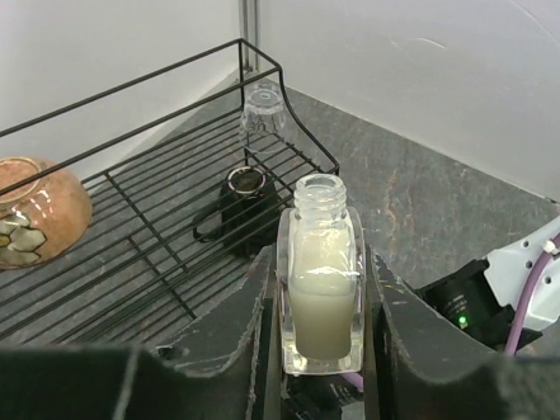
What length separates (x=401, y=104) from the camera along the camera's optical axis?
90.7cm

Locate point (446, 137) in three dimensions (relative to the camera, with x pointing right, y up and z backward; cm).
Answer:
(31.0, 13.5, -89.5)

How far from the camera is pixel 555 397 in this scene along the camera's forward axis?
0.032 m

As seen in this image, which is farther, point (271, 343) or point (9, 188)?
point (9, 188)

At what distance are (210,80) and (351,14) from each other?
0.302 metres

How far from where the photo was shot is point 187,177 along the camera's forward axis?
81.4 centimetres

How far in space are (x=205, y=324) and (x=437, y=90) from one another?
840mm

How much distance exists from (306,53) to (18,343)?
26.56 inches

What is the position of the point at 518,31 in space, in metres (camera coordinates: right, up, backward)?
(0.357, 0.268, -0.701)

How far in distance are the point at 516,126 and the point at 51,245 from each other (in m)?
0.708

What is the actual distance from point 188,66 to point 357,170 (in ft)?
1.172

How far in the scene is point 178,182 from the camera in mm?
807

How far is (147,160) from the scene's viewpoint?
833mm

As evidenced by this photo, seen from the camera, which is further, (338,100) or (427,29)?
(338,100)

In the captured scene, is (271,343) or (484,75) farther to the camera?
(484,75)

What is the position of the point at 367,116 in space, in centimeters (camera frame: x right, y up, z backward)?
(17.5, 18.6, -96.9)

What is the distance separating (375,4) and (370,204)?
337 millimetres

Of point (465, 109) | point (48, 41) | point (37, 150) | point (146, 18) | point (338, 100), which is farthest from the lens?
point (338, 100)

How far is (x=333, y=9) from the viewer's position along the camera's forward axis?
0.862m

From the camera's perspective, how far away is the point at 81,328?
63.8 cm

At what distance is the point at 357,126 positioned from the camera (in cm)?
90.6

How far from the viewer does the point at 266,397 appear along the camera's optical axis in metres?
0.096

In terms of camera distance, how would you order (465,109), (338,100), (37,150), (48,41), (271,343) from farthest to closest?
1. (338,100)
2. (465,109)
3. (37,150)
4. (48,41)
5. (271,343)
